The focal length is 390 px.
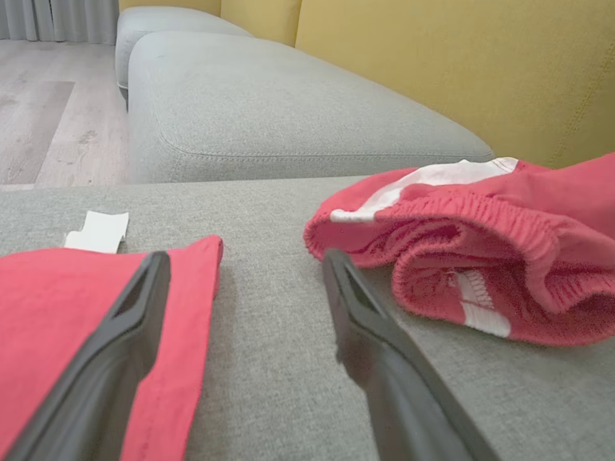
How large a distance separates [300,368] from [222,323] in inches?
1.48

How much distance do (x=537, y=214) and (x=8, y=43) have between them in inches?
137.08

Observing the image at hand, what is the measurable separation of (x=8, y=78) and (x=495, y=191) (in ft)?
7.689

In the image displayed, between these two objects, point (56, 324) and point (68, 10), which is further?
point (68, 10)

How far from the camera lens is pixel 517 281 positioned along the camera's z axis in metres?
0.191

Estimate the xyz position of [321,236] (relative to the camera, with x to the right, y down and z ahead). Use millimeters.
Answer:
(7, 3, 192)

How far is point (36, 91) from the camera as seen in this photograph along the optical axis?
162.9cm

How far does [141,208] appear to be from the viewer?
9.93 inches

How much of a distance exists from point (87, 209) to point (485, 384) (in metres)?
0.242

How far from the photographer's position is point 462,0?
2.600ft

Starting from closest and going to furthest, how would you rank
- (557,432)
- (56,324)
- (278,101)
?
(56,324) < (557,432) < (278,101)

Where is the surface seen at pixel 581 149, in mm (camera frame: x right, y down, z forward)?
(421, -125, 662)

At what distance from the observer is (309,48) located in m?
1.385

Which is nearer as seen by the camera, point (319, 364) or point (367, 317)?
point (367, 317)

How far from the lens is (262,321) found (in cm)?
17.1

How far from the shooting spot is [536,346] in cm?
19.1

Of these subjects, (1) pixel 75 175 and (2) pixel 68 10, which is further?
(2) pixel 68 10

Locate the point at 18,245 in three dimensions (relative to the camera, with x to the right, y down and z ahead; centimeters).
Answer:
(-15.7, 0.8, 19.1)

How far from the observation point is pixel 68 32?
2755 mm

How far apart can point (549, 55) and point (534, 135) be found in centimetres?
12.1

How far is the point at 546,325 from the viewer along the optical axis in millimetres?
183

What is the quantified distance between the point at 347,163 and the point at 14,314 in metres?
0.468

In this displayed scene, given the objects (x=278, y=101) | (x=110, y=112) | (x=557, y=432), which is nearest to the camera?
(x=557, y=432)
